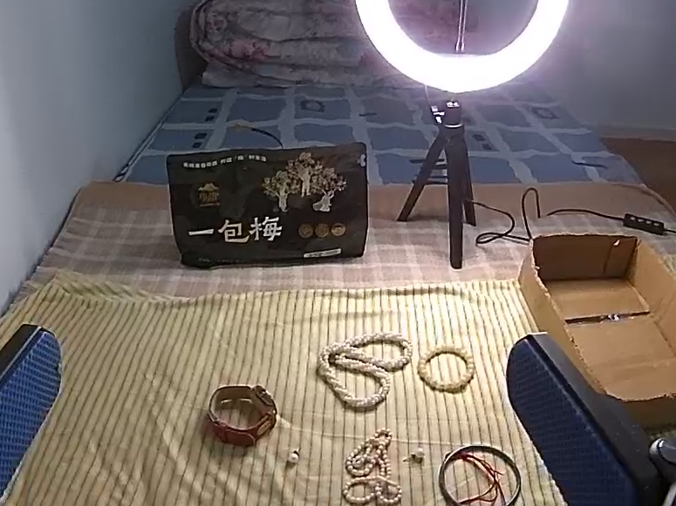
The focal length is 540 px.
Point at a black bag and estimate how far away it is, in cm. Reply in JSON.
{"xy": [241, 206], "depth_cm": 64.1}
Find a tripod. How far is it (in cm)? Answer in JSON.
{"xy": [449, 147], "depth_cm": 64.8}
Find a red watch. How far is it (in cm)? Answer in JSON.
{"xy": [226, 399], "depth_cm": 46.5}
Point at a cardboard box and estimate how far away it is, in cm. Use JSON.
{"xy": [604, 297], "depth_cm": 55.1}
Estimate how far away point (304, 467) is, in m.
0.398
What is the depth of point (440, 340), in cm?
52.8
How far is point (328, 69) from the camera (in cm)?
138.5
